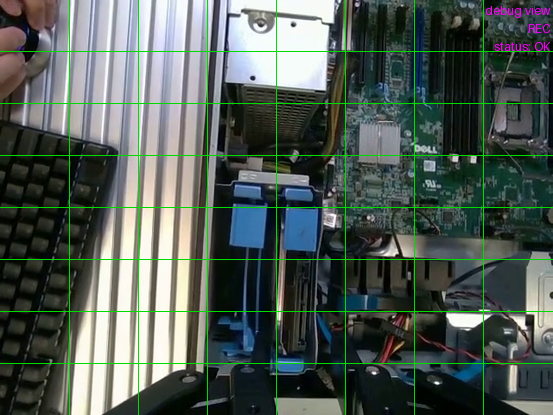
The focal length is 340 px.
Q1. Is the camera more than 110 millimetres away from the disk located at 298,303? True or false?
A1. true

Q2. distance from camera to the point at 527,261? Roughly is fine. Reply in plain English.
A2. Relative to the camera, the point at 527,261 sits at a depth of 283 millimetres.

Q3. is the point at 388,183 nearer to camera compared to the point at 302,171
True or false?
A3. false

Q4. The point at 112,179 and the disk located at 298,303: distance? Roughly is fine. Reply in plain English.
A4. Measured point to point, the point at 112,179 and the disk located at 298,303 are 251 millimetres apart.

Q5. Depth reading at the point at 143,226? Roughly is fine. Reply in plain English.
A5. The depth of the point at 143,226 is 359 millimetres.

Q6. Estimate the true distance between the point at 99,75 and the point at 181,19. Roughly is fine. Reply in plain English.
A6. As the crow flies, the point at 99,75 to the point at 181,19 is 108 millimetres.

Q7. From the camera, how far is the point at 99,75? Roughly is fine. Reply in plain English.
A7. The point at 99,75 sits 361 millimetres from the camera.

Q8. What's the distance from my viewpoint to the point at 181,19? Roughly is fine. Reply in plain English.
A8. Relative to the camera, the point at 181,19 sits at a depth of 372 millimetres.

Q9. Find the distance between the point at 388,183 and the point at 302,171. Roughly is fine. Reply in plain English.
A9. The distance of the point at 388,183 from the point at 302,171 is about 120 millimetres.

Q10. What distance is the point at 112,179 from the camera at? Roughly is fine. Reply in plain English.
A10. The point at 112,179 appears at a camera distance of 357 millimetres.

